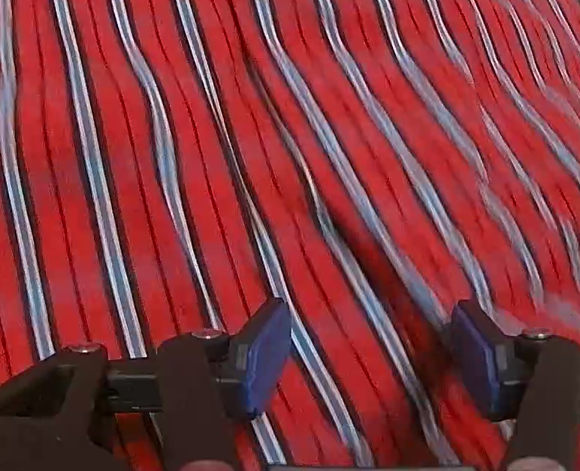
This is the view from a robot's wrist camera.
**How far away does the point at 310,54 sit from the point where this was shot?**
Around 19.2cm.

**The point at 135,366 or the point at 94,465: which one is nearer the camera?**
The point at 94,465.

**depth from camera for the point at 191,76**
Around 17.6cm.

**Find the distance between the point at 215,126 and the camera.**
Around 17.1cm.

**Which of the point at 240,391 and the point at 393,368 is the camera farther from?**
The point at 393,368.

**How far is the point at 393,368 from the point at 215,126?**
Around 9.0cm.

